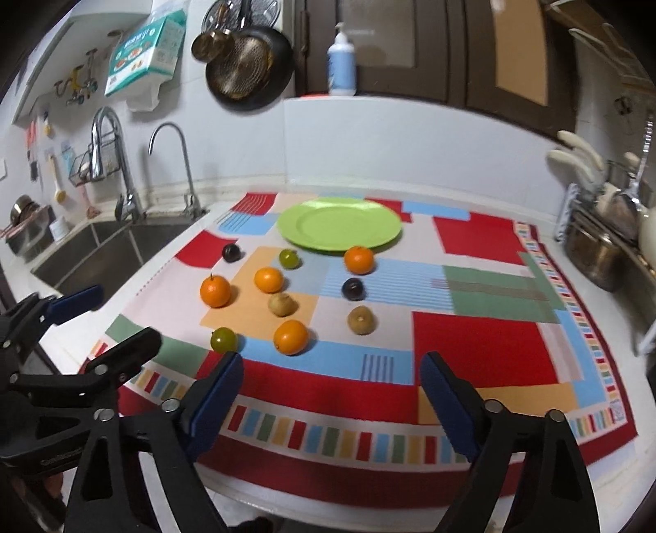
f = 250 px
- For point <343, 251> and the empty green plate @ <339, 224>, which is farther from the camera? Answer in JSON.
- {"answer": "empty green plate @ <339, 224>"}
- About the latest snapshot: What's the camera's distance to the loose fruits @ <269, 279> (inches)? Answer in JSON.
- {"answer_in": 11.6}
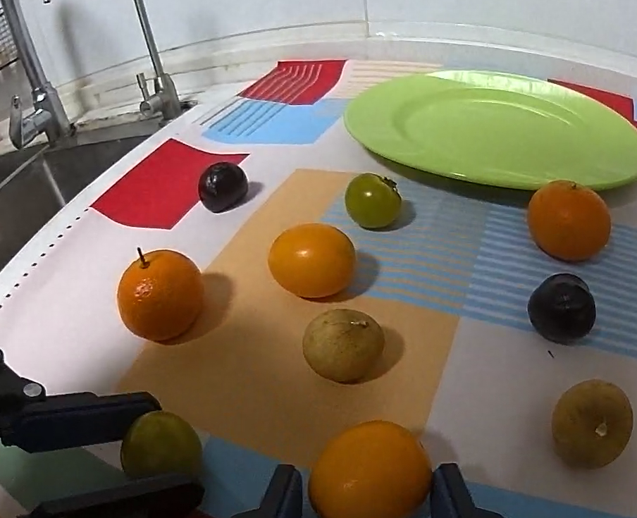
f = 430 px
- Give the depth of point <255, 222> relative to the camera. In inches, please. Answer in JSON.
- {"answer_in": 9.6}
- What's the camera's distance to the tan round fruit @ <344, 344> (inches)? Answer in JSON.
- {"answer_in": 5.5}
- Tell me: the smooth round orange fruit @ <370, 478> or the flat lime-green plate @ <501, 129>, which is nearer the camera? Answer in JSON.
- {"answer": "smooth round orange fruit"}
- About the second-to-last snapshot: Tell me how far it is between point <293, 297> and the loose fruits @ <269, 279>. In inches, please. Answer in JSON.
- {"answer_in": 1.5}
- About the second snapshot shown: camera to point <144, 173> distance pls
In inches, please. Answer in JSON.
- {"answer_in": 12.3}
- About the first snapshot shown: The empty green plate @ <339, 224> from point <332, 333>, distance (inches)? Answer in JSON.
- {"answer_in": 9.9}
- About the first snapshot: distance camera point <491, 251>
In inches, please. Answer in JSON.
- {"answer_in": 15.5}
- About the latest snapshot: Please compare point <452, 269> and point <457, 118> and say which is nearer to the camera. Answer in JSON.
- {"answer": "point <452, 269>"}
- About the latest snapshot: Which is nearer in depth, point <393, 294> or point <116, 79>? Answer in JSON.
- {"answer": "point <393, 294>"}
